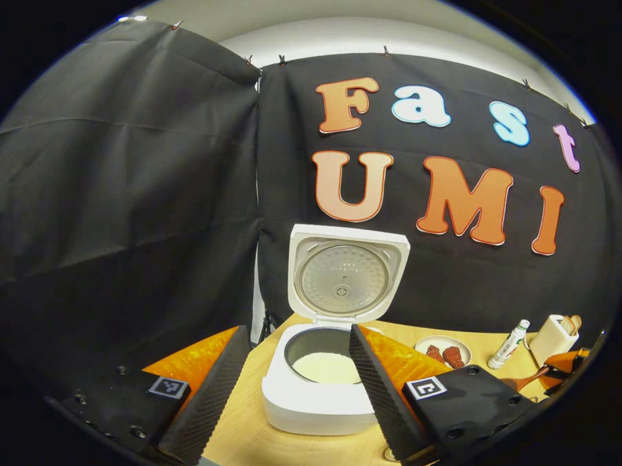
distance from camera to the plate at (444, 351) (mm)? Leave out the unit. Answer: 511
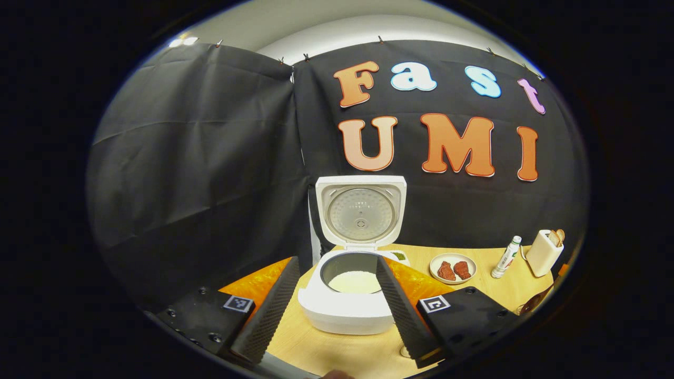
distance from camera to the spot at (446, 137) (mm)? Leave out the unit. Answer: 586
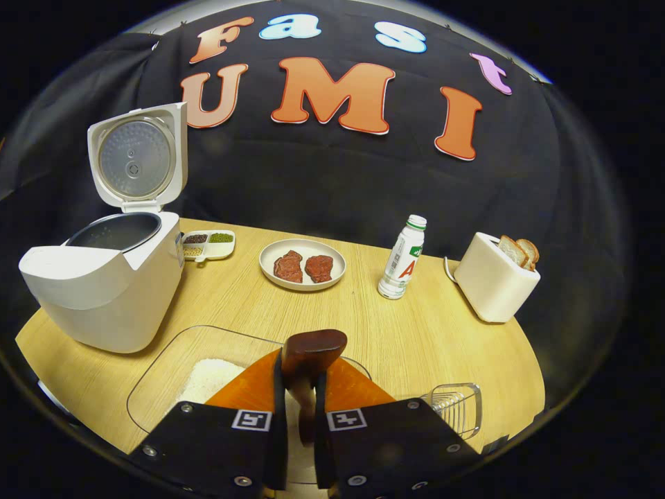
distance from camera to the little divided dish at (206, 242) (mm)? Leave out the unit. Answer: 542
